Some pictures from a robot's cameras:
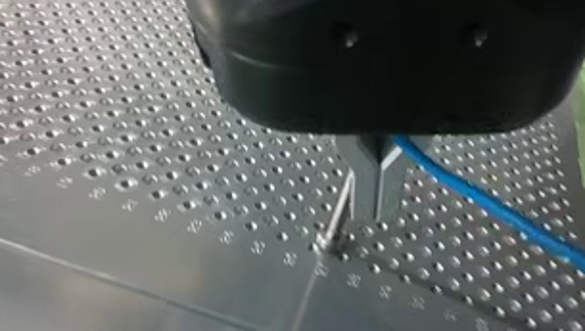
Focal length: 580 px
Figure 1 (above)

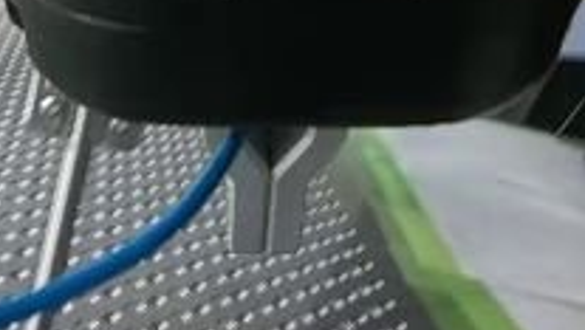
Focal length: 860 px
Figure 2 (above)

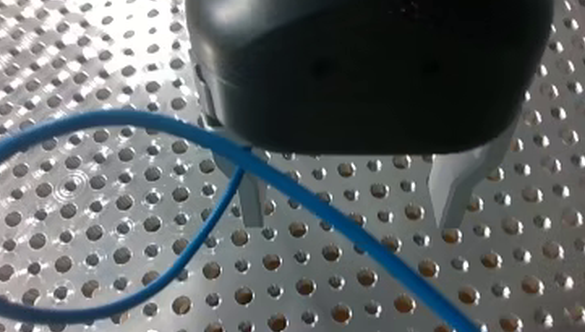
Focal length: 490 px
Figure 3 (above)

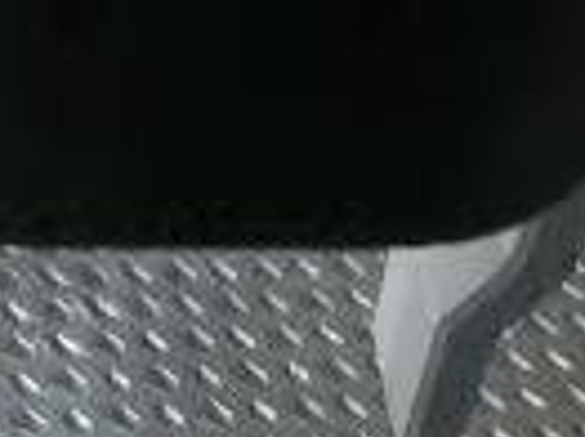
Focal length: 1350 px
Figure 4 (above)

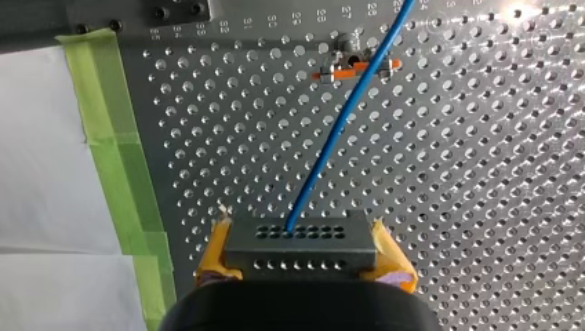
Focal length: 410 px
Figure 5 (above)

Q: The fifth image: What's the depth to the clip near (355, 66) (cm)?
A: 19 centimetres from the camera.
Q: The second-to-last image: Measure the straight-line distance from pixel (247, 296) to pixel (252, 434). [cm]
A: That's roughly 6 centimetres.
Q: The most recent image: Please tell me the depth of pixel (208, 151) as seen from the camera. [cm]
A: That's 38 centimetres.
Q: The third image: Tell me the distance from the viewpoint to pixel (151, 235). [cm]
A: That's 24 centimetres.
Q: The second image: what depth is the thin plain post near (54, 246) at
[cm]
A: Estimated at 25 centimetres.
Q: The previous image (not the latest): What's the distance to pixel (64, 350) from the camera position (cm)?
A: Somewhere near 41 centimetres.
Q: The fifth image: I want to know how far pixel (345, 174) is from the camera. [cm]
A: I'd say 38 centimetres.
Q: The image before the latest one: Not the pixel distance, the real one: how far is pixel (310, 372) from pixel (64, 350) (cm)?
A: approx 8 centimetres
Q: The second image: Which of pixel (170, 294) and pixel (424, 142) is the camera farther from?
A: Looks like pixel (424, 142).
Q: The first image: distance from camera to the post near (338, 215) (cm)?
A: The depth is 35 centimetres.
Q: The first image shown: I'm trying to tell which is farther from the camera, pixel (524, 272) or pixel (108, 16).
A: I'd go with pixel (108, 16).
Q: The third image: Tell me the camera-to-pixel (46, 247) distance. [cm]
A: About 25 centimetres.
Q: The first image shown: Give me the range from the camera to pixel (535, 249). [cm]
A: The depth is 40 centimetres.
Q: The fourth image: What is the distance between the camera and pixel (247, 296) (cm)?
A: Maybe 44 centimetres.
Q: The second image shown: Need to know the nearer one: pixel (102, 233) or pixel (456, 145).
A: Pixel (102, 233), by the look of it.
